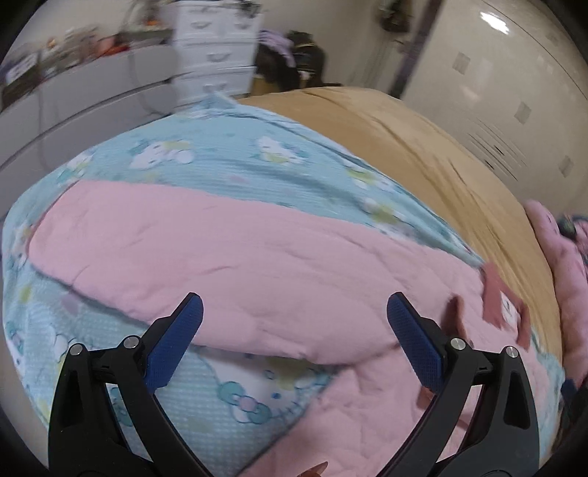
- viewer distance to point (196, 368): 16.2 cm.
- point (262, 229) camera range: 24.2 cm.
- nearer of point (399, 363) and point (397, 66): Point (399, 363).
- measured distance point (262, 229) to point (196, 368): 15.7 cm.
- Euclidean distance point (397, 66) to point (293, 235): 276.9 cm.
- point (199, 53) depth: 80.5 cm.
- lens-to-point (293, 235) distance: 24.1 cm.
